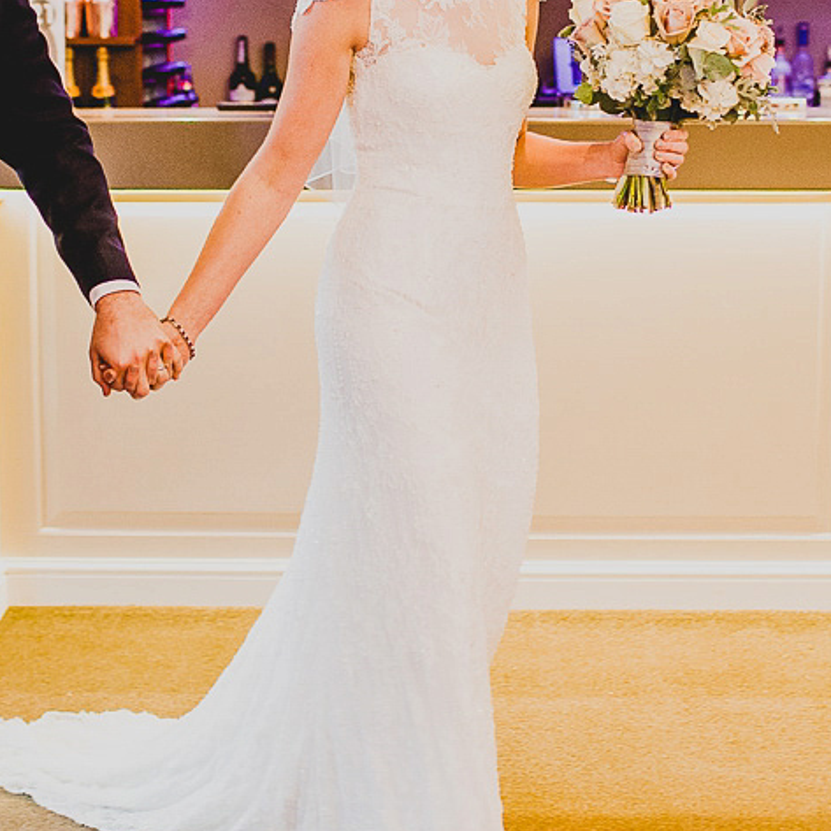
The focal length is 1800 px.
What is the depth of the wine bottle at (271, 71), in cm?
803.1
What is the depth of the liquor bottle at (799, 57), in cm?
791.0
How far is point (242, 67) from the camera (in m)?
8.02
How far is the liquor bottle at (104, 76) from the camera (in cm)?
700.0
